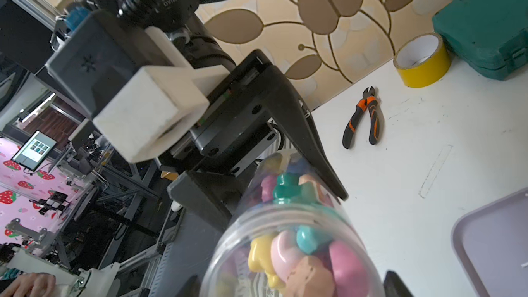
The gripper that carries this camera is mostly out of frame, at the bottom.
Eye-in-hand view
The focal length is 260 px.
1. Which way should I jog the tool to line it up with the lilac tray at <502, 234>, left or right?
right
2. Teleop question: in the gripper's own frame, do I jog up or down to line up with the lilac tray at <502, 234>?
down
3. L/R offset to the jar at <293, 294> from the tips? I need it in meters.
0.003 metres right
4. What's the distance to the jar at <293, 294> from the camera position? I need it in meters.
0.095 metres
